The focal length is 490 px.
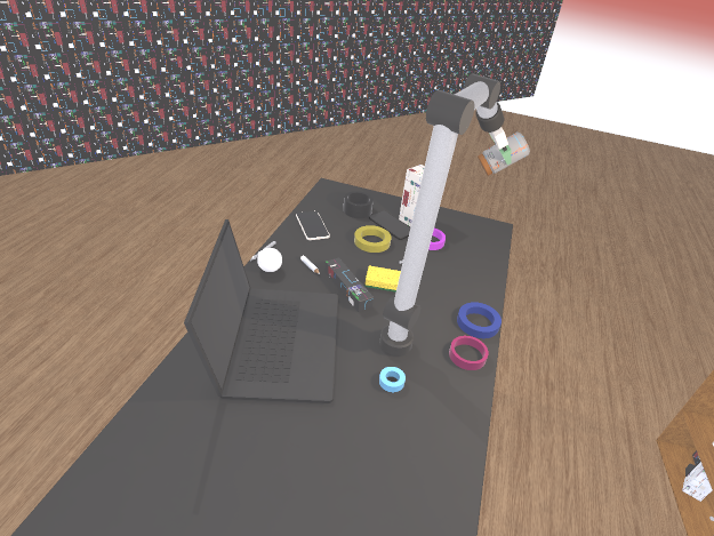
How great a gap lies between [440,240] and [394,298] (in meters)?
0.52

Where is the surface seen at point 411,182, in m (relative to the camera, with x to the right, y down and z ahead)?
(0.174, -0.271, 1.539)

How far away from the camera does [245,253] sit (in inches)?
112.41

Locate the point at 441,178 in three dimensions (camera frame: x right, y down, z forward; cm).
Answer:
(16.0, -16.9, 91.8)

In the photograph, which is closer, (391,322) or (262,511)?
(262,511)

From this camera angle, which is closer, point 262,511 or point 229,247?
point 262,511

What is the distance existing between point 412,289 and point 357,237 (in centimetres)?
47.9

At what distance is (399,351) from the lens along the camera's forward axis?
1143 mm

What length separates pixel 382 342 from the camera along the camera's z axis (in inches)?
45.57

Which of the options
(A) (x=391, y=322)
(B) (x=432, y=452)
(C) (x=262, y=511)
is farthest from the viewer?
(A) (x=391, y=322)

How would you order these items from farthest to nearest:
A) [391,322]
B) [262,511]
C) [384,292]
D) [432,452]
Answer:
[384,292] → [391,322] → [432,452] → [262,511]

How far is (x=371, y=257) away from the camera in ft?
4.80

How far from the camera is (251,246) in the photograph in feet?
9.56

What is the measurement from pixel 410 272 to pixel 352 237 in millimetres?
533

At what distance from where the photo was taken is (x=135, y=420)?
38.14 inches

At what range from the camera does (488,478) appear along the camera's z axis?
6.066 ft

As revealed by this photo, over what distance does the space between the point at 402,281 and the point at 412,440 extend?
33.0cm

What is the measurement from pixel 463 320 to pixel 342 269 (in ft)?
1.17

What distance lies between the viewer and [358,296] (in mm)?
1259

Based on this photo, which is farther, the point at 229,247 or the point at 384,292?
the point at 384,292

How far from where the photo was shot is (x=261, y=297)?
1.26 m

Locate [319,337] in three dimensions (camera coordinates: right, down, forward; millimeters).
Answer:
(-90, 167, 1167)

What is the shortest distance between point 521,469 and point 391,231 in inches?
43.85
